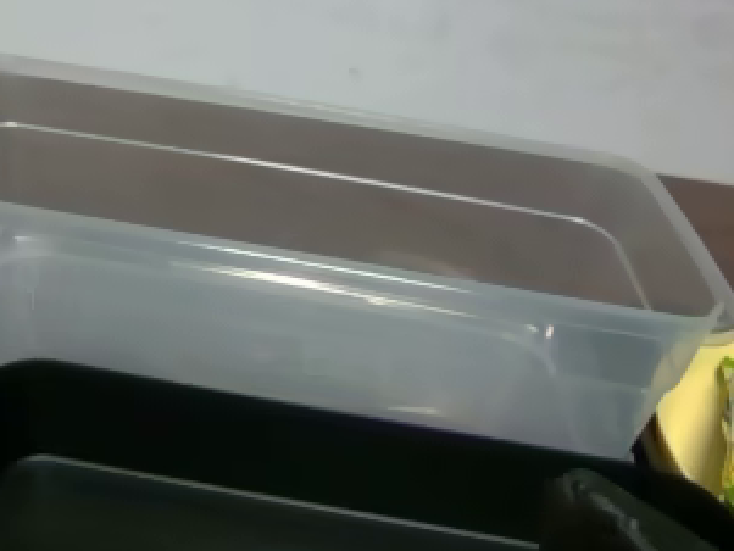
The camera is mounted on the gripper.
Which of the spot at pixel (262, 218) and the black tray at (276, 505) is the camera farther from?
the spot at pixel (262, 218)

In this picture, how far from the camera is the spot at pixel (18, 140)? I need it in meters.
approx. 0.386 m

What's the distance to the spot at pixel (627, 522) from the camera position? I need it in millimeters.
approx. 84 mm

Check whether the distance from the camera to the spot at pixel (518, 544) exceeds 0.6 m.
no

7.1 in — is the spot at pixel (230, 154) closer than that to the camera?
no

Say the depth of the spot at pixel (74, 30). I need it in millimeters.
approx. 549 mm

